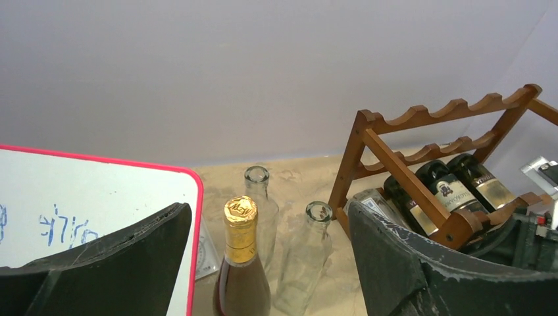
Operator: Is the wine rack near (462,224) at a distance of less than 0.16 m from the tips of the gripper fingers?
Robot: No
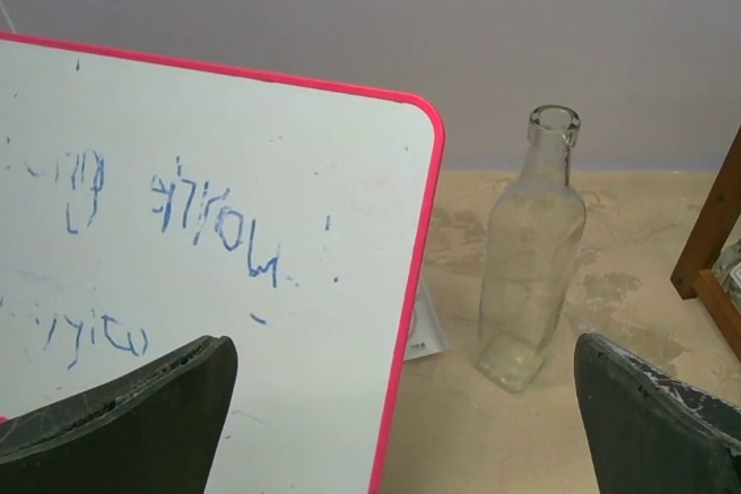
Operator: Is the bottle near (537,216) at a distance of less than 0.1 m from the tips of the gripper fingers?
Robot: No
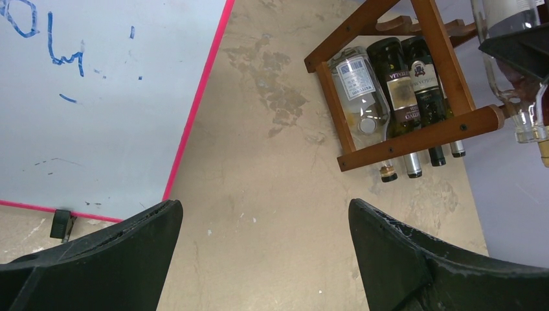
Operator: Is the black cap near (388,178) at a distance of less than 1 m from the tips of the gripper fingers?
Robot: Yes
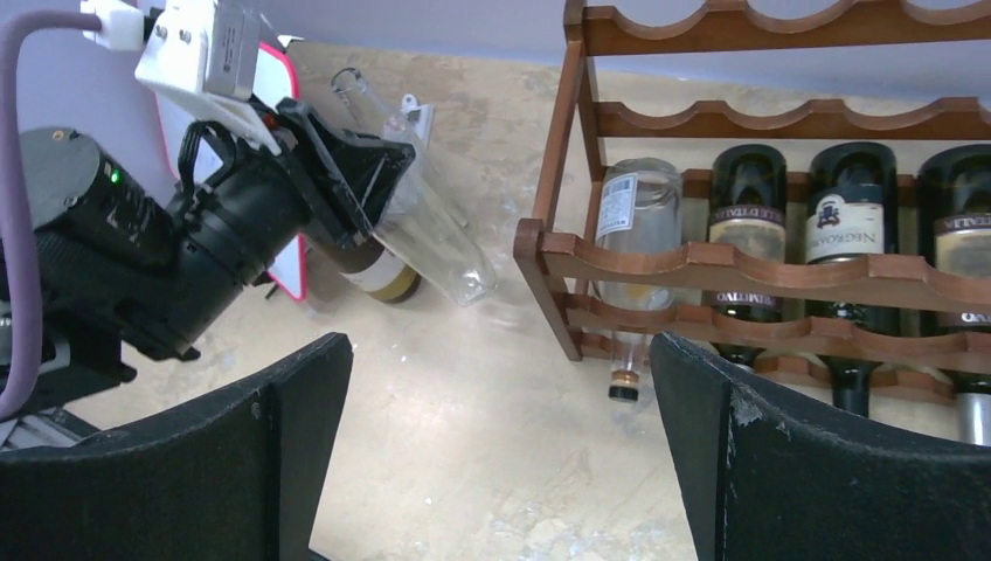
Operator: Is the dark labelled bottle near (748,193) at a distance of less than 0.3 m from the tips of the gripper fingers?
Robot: No
